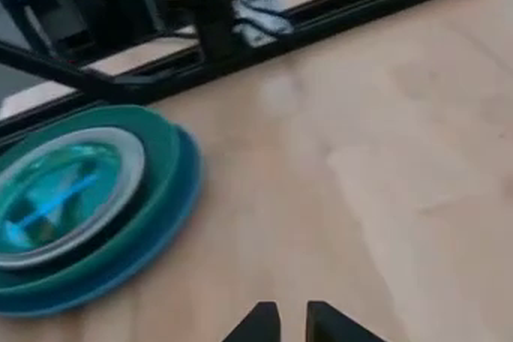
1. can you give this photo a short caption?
stacked round dishes on a wooden surface
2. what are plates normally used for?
they're normally used for serving and eating food.
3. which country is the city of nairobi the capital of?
nairobi is the capital of kenya.
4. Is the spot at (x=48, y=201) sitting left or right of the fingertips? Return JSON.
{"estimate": "left"}
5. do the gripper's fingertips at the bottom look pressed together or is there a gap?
there's a small gap
